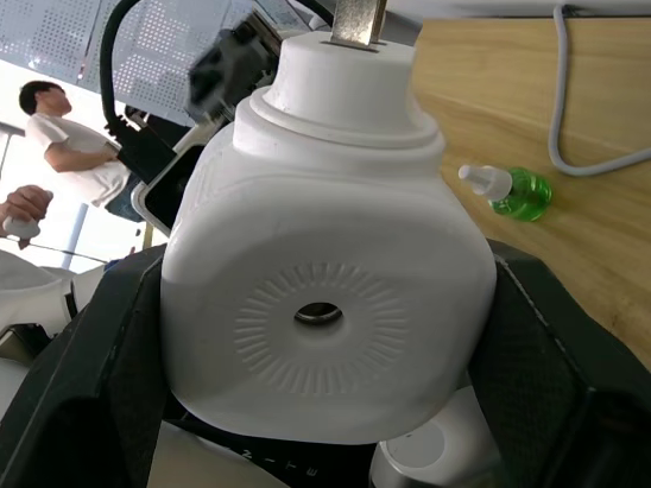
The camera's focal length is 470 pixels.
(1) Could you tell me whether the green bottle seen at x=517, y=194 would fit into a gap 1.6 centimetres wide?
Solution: Nope.
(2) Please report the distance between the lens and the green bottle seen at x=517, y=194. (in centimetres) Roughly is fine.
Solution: Around 39 centimetres.
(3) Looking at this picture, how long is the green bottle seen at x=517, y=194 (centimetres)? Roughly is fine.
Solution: Around 8 centimetres.
